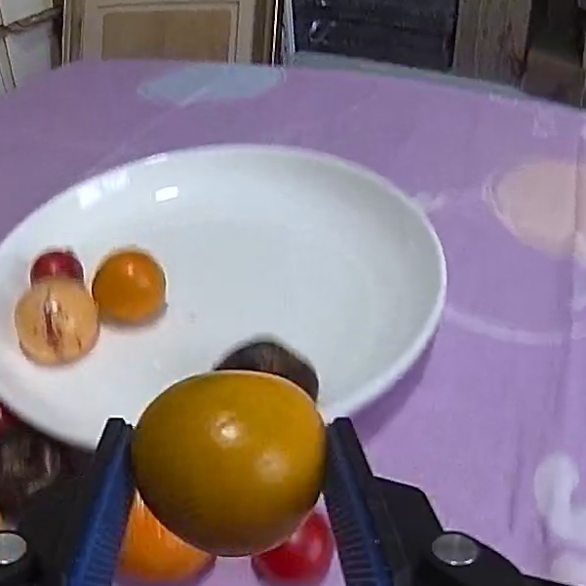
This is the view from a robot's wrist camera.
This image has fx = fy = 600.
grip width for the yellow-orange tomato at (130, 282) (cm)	4
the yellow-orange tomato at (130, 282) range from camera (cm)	31
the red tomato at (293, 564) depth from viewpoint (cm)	20
